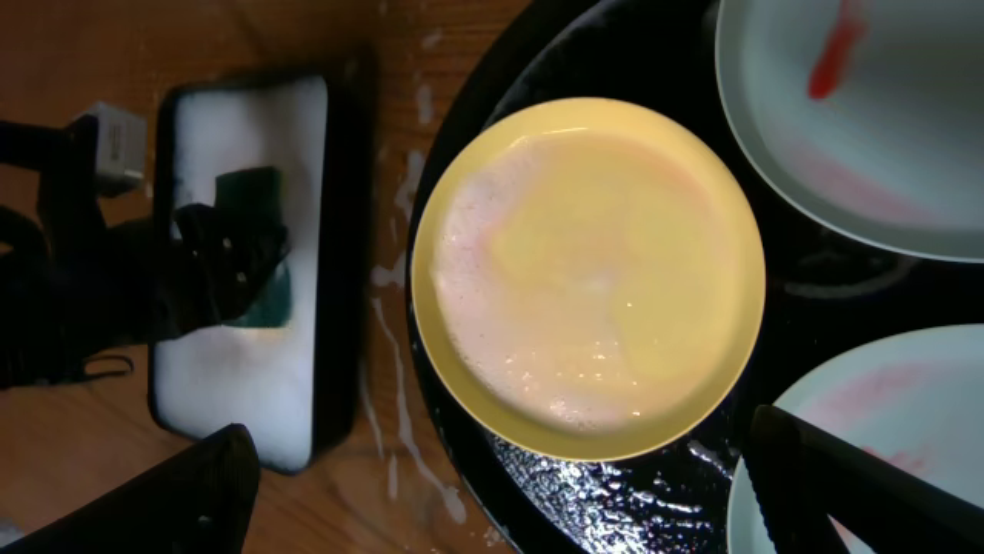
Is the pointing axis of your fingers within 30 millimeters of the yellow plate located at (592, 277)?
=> No.
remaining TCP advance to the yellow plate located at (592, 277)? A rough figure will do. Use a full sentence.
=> Along the gripper's pointing direction, the yellow plate located at (592, 277) lies ahead of the fingertips by 169 millimeters.
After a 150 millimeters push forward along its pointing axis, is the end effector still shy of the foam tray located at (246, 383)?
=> Yes.
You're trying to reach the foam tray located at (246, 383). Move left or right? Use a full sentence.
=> To center on the foam tray located at (246, 383), the arm must translate left.
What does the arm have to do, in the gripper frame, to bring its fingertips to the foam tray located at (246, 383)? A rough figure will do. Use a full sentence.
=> In the end effector's frame, the offset from the fingertips to the foam tray located at (246, 383) is 175 millimeters left, 149 millimeters down and 219 millimeters forward.
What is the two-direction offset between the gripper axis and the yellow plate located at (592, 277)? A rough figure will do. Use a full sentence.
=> To center the yellow plate located at (592, 277) on the tool axis, the gripper moves 55 millimeters right and 40 millimeters down.
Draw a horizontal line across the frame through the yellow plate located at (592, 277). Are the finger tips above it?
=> No.
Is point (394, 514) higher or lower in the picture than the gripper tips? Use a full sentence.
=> In the picture, point (394, 514) appears lower than the gripper tips.
